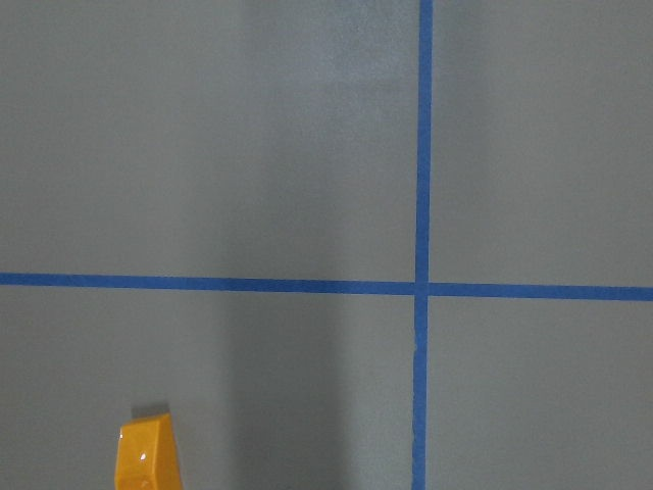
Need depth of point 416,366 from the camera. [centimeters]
35.1
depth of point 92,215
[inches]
15.0
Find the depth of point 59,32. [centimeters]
38.9
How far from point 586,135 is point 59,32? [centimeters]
42.4
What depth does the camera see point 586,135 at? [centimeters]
34.4
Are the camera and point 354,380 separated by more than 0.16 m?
yes
